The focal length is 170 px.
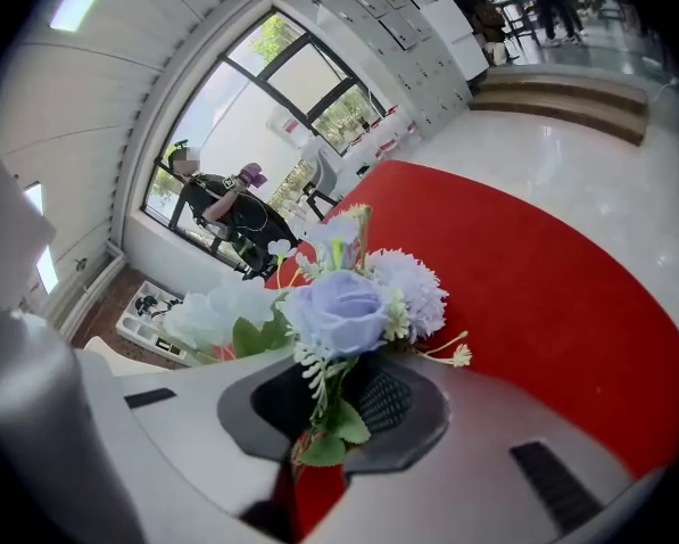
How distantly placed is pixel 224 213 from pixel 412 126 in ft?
7.110

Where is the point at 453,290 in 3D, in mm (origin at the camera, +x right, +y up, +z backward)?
(81, -14, -110)

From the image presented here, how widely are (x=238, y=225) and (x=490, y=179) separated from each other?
5.923ft

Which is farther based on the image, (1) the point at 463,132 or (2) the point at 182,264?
(2) the point at 182,264

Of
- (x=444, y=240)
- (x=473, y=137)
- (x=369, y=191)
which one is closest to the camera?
(x=444, y=240)

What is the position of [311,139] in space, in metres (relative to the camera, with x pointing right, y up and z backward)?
(-0.303, 1.393, -1.513)

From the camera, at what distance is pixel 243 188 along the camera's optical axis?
1015mm

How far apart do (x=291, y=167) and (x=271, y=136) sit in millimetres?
533

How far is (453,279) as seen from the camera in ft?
0.372

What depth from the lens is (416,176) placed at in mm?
188

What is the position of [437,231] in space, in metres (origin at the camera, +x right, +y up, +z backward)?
(0.087, 0.035, -0.139)

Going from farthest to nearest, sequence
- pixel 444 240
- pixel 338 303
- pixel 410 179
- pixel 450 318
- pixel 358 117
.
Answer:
pixel 358 117 > pixel 410 179 > pixel 444 240 > pixel 450 318 > pixel 338 303

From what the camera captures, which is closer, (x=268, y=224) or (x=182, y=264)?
(x=268, y=224)

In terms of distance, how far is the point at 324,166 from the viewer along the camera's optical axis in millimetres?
1144

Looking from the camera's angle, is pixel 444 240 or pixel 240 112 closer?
pixel 444 240

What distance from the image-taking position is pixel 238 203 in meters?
1.085

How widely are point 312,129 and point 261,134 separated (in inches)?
27.83

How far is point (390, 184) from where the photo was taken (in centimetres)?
22.1

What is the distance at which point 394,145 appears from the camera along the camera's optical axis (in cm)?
170.5

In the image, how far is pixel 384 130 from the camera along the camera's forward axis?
1.583m

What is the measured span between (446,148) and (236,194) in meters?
1.848

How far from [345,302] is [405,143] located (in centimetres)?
239.9

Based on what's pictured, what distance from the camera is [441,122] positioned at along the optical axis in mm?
1383
